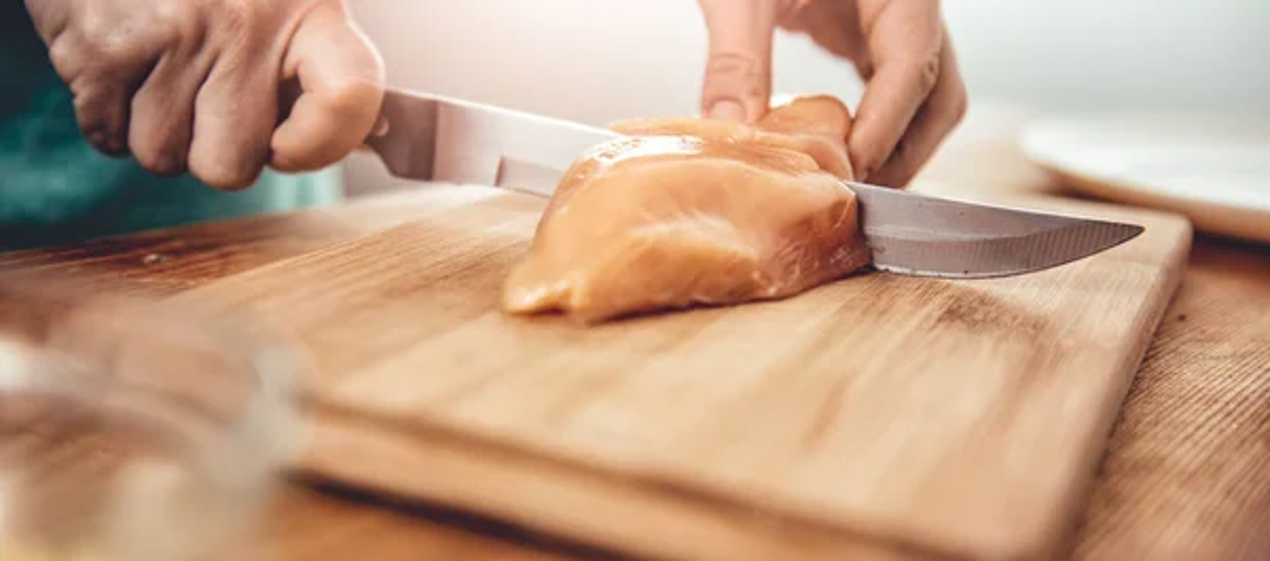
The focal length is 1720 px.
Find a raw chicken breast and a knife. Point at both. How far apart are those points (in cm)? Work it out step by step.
Raw chicken breast: at (695, 219), depth ≈ 45.0 cm
Knife: at (881, 210), depth ≈ 48.6 cm
Difference in the image plane ≈ 5.4 cm
Depth difference = 48.6 - 45.0 = 3.6 cm
Straight-line distance = √(difference in the image plane² + depth difference²) = √(5.4² + 3.6²) = 6.5 cm
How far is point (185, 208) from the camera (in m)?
0.63
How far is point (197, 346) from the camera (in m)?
0.35
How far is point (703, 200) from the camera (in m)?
0.45
